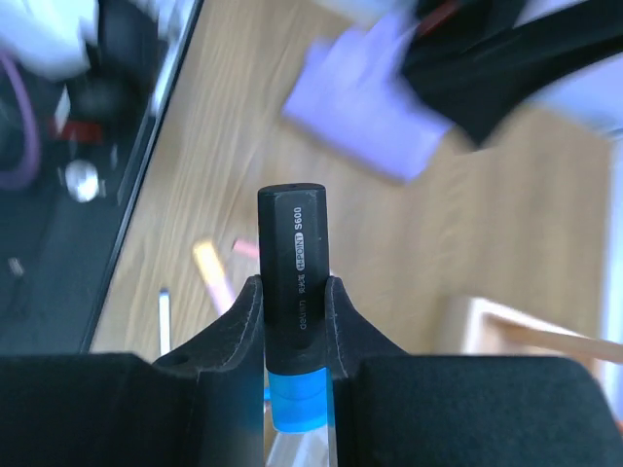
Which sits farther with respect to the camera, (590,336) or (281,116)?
(590,336)

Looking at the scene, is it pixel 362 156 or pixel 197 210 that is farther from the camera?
pixel 362 156

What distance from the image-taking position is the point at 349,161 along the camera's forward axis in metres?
0.495

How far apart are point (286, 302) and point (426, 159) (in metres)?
0.419

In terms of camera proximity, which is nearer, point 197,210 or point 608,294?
point 197,210

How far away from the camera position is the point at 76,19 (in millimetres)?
259

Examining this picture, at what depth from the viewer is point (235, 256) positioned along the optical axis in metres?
0.434

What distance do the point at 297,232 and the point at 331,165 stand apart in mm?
367

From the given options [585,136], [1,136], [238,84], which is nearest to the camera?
[1,136]

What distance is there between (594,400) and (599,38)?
0.476ft

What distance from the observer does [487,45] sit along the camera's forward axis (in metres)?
0.152

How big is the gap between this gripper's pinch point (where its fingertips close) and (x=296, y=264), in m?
0.019

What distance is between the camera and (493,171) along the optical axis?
0.571 meters

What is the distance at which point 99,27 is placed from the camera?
273mm

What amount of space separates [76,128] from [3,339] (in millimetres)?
217

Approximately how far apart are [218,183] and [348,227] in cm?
16.8

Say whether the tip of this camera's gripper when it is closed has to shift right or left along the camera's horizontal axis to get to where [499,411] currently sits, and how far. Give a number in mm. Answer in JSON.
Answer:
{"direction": "right", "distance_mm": 21}

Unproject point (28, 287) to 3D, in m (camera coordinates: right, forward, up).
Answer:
(-0.278, 0.367, -0.051)

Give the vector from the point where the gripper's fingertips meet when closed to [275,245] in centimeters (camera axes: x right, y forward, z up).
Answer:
(-0.7, -1.8, 1.6)

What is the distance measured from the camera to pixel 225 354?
3.04 inches

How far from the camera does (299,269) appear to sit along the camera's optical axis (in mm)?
133

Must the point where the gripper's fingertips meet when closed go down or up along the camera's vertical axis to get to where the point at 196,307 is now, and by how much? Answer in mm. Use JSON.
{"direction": "down", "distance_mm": 59}

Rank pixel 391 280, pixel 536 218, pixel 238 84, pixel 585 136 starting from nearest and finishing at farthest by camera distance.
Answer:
pixel 238 84
pixel 391 280
pixel 536 218
pixel 585 136

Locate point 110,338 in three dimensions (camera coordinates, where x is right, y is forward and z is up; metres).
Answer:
(-0.207, 0.385, -0.104)

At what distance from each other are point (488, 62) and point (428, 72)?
2.5 centimetres

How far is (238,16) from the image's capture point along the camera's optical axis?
470 mm

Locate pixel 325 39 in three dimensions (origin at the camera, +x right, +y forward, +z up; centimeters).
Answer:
(1.5, 50.5, 26.1)
